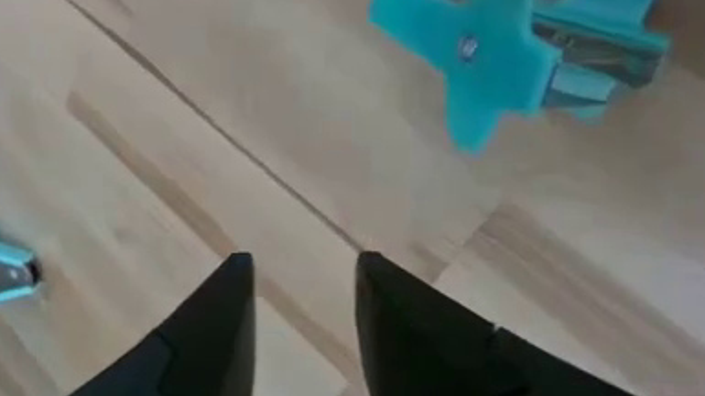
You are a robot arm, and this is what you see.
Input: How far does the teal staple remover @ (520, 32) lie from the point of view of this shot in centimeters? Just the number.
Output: 9.9
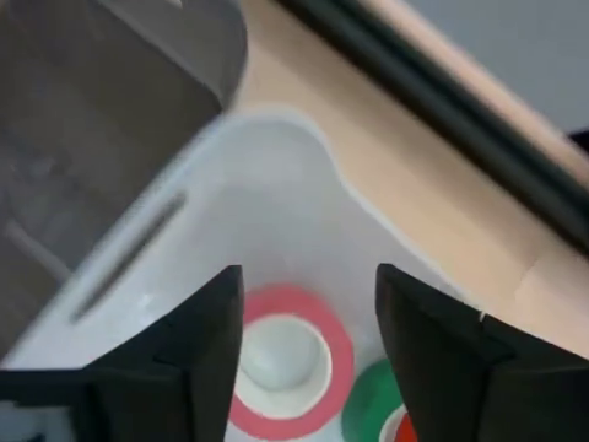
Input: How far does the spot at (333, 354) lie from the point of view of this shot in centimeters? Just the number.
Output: 18.8
